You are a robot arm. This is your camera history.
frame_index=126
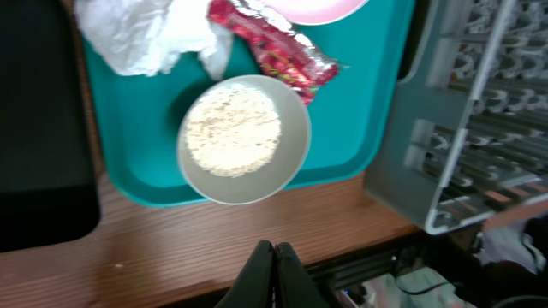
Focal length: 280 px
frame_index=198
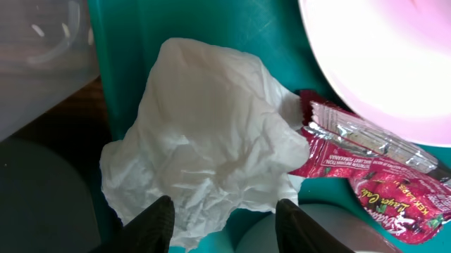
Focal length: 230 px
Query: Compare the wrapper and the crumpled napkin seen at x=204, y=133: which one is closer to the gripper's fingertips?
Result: crumpled napkin
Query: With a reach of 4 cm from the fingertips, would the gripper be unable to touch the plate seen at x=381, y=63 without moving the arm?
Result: Yes
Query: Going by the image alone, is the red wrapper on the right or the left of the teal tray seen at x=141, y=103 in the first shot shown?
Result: right
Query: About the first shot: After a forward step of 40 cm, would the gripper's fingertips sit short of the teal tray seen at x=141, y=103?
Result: No
